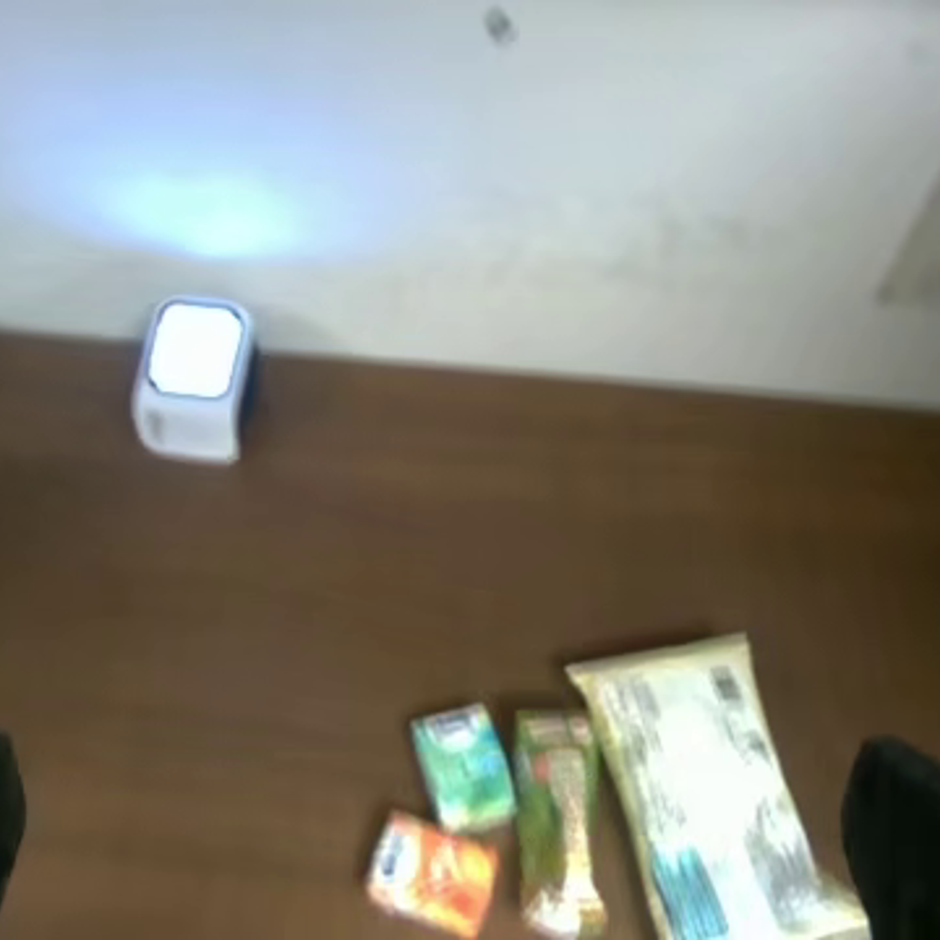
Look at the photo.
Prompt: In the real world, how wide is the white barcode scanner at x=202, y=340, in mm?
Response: 99 mm or so.

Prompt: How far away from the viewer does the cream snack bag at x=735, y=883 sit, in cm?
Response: Its depth is about 52.2 cm.

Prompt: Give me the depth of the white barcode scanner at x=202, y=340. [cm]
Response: 74.9 cm from the camera.

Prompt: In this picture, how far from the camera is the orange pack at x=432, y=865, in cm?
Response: Roughly 54.3 cm.

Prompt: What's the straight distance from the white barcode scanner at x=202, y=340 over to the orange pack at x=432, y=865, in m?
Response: About 0.468 m, straight-line.

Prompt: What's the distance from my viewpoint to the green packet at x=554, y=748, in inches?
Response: 22.3 in or so.

